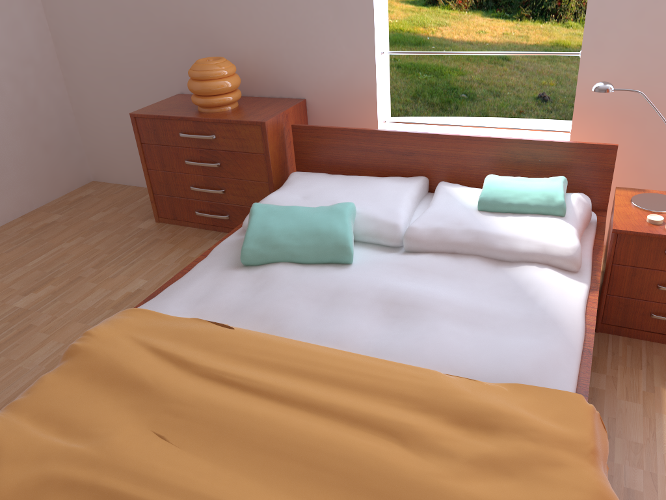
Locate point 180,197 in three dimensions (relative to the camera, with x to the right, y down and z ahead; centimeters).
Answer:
(-82, -28, 310)

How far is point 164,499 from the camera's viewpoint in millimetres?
1208

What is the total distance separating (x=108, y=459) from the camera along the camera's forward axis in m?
1.31

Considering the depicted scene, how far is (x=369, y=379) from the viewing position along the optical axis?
147 centimetres

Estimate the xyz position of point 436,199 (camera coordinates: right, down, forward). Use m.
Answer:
(0.41, -0.20, 2.31)

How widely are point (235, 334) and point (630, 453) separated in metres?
1.17

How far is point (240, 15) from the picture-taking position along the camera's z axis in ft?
9.51

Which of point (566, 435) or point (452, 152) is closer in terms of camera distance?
point (566, 435)

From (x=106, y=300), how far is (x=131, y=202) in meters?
1.14

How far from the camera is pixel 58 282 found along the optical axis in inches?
107

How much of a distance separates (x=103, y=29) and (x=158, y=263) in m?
1.48

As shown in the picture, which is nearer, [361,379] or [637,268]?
[361,379]

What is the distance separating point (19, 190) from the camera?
11.3 feet

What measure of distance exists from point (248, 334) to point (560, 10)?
3.66 m

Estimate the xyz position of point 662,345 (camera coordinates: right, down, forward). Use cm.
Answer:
(116, 33, 203)

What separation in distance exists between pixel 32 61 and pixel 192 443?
9.69 feet

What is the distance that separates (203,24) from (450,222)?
1789 millimetres

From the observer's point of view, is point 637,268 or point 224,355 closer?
point 224,355

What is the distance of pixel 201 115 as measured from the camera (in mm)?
2821

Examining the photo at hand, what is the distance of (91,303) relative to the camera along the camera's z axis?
100 inches

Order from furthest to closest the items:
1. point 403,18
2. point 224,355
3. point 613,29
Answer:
point 403,18 → point 613,29 → point 224,355

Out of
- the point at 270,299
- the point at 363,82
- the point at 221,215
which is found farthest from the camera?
the point at 221,215

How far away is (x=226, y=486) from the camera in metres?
1.23
